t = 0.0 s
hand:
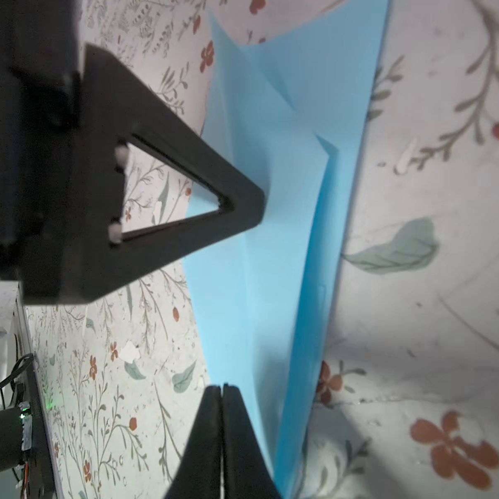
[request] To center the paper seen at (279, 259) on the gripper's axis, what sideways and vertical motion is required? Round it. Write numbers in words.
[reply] right two centimetres; up three centimetres
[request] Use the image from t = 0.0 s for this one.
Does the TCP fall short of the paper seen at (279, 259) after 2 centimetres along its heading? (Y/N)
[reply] Y
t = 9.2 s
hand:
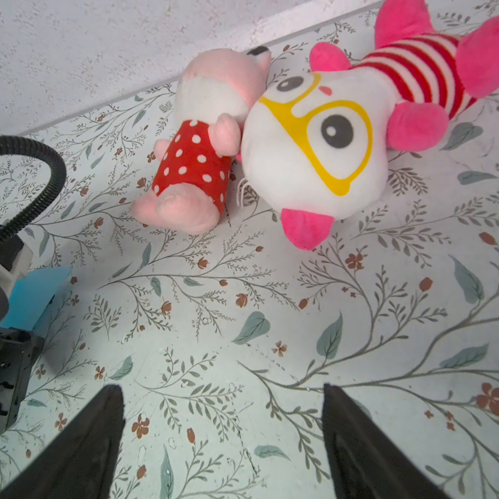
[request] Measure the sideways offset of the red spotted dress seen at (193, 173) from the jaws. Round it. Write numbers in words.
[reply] left two centimetres
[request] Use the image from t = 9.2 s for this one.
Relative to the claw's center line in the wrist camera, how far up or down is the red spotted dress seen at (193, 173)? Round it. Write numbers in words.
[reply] up three centimetres
